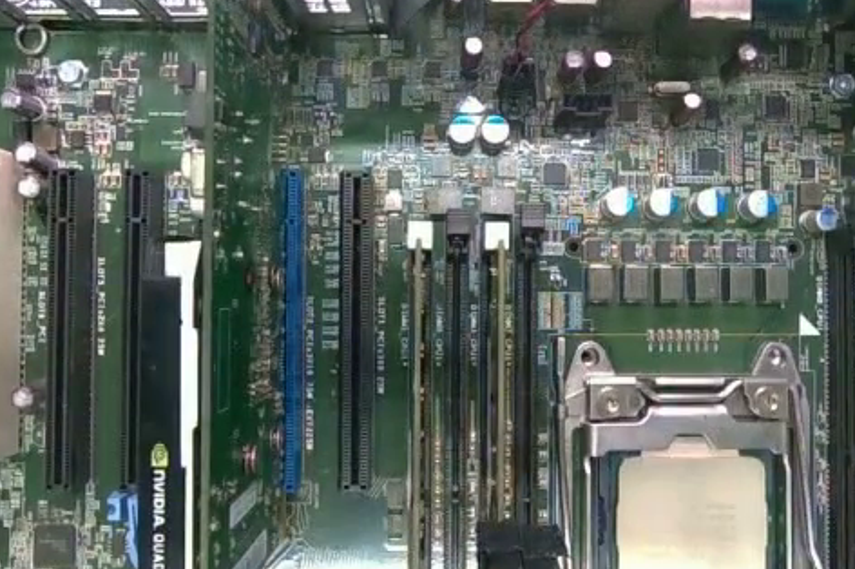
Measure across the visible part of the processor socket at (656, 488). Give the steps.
True span ~ 7.3 cm
Edges: (560, 487), (808, 490)
Apparent span = sqrt((808 - 560)**2 + (490 - 487)**2) = 248 px
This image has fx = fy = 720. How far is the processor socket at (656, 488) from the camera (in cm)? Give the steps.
Depth = focal length * true span / apparent span = 720 * 7.3 / 248 = 21.2 cm
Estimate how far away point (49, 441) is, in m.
0.20
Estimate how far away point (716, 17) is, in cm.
18.6
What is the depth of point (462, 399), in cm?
20.8
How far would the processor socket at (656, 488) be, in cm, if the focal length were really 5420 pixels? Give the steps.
Depth = focal length * true span / apparent span = 5420 * 7.3 / 248 = 159.5 cm
